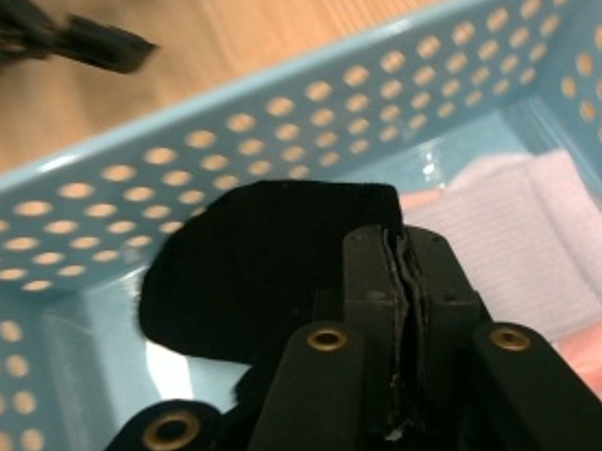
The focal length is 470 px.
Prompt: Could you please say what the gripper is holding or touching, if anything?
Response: The gripper appears to be holding a piece of black fabric.

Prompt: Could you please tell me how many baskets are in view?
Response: There is one basket in view.

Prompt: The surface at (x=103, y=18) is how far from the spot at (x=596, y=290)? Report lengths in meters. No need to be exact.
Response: 0.30m

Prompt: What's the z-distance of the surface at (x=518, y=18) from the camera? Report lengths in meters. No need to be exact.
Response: 0.18m

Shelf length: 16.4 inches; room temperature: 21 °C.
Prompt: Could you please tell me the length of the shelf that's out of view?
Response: The shelf is 16.4 inches long.

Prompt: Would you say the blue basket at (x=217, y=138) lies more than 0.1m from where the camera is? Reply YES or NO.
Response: YES

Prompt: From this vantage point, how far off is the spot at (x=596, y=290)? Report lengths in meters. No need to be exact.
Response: 0.17m

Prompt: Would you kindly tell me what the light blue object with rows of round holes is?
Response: It is a plastic basket.

